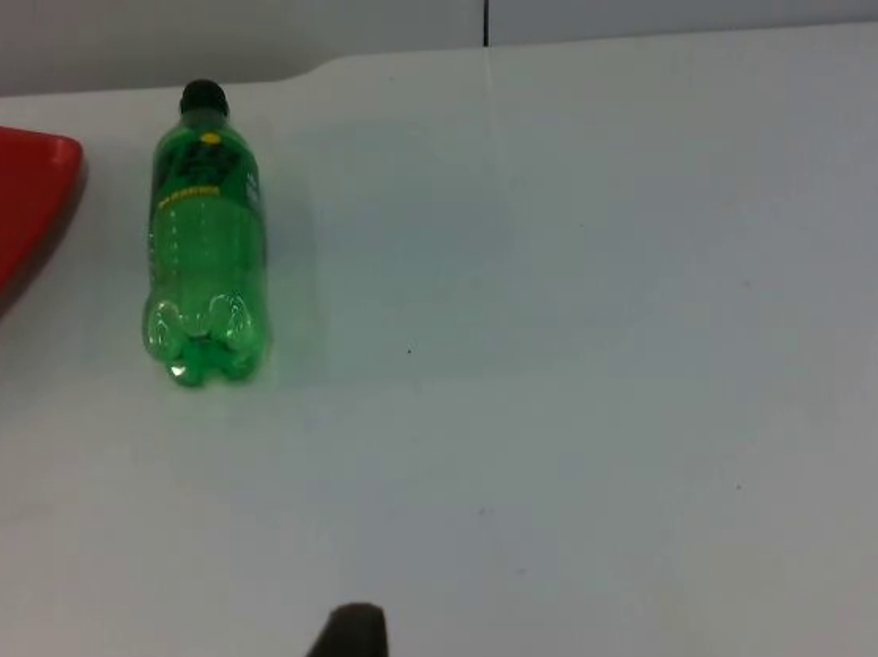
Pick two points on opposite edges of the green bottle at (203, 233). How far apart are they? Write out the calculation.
Actual size ≈ 6.1 cm
Endpoints: (150, 233), (264, 233)
Size in pixels = 264 - 150 = 114 px
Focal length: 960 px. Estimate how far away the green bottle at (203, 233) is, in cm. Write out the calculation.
Depth = focal length * actual size / size in pixels = 960 * 6.1 / 114 = 51.4 cm
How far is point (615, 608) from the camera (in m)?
0.42
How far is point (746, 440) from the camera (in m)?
0.48
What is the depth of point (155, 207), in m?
0.54
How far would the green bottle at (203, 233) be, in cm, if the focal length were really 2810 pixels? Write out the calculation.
Depth = focal length * actual size / size in pixels = 2810 * 6.1 / 114 = 150.4 cm
